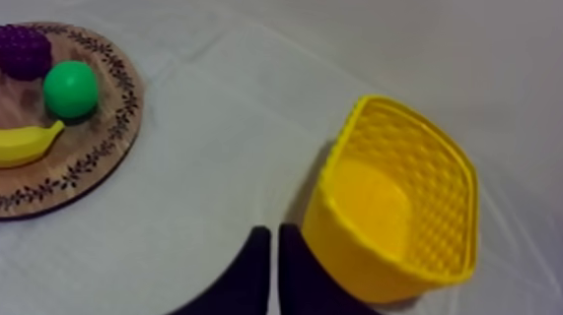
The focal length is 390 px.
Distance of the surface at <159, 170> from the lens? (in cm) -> 38.9 cm
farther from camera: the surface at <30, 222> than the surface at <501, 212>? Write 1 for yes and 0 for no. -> 0
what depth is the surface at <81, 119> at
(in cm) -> 38.5 cm
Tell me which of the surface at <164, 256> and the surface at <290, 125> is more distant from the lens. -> The surface at <290, 125>
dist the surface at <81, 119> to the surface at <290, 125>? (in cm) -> 26.4 cm
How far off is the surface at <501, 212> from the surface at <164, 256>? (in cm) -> 53.3 cm
